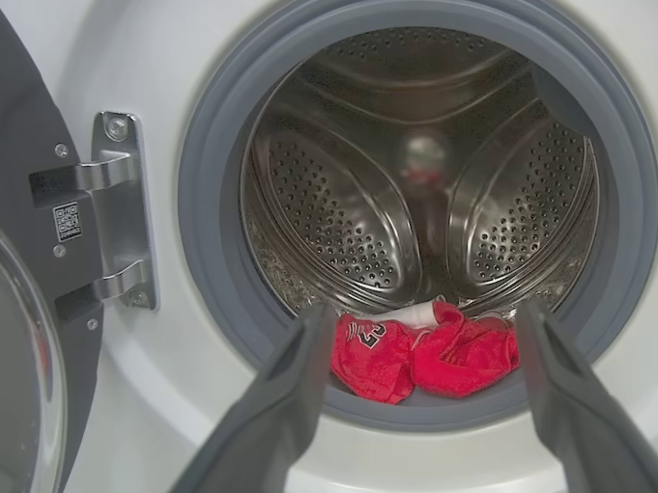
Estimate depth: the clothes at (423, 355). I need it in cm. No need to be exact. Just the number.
41

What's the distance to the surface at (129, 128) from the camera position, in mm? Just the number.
338

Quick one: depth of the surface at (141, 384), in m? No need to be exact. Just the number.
0.40

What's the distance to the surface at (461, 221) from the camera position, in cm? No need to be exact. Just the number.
67

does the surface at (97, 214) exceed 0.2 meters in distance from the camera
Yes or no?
yes

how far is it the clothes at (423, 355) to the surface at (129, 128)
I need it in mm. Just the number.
282

